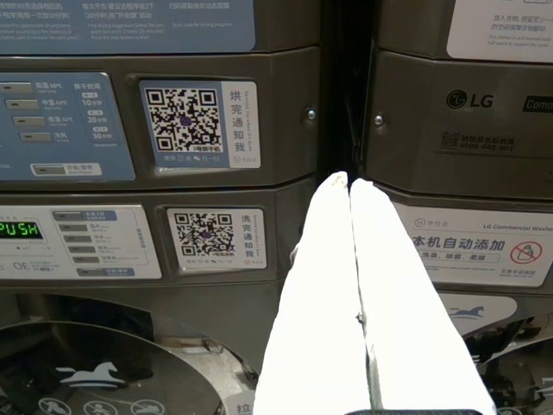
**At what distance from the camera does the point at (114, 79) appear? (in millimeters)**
approx. 387 millimeters

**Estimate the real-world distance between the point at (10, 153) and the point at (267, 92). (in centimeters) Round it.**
approx. 25 centimeters

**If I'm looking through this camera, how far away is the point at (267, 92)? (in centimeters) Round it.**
approx. 39 centimeters

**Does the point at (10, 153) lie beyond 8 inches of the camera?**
yep

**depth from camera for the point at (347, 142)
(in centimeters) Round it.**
approx. 48 centimeters

